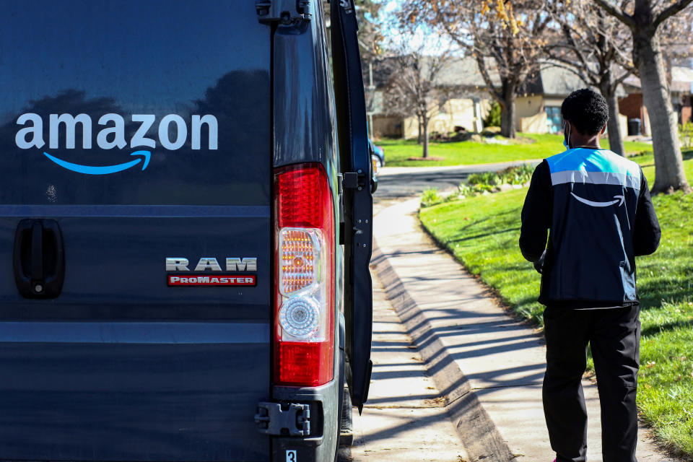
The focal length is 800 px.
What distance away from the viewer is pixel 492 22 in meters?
20.2

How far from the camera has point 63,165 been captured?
2.60 m

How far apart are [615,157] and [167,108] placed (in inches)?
80.0

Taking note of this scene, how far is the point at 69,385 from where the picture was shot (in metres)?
2.63

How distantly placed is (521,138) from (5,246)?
50.3 metres

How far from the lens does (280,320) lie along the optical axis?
2.63 m

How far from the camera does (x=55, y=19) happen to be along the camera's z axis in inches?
105

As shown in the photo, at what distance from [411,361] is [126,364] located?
438cm

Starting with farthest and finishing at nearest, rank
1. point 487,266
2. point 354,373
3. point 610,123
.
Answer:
point 610,123 → point 487,266 → point 354,373

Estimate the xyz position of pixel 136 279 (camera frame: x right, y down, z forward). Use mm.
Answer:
(-683, 156, 2611)

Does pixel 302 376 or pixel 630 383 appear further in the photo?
pixel 630 383

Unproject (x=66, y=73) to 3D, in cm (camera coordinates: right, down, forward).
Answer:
(-92, -51, 263)

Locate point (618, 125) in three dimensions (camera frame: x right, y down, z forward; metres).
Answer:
(6.48, -2.51, 19.12)

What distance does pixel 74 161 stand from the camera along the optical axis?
2598 mm

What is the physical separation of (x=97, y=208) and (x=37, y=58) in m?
0.54

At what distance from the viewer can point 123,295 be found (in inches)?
103

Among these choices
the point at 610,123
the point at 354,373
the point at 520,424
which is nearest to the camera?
the point at 354,373

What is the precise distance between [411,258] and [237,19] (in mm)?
9280

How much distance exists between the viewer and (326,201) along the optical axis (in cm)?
265

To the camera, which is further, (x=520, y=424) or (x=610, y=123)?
(x=610, y=123)

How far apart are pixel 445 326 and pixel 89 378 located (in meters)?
5.03

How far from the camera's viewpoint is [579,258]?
352cm

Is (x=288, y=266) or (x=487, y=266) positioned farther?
(x=487, y=266)
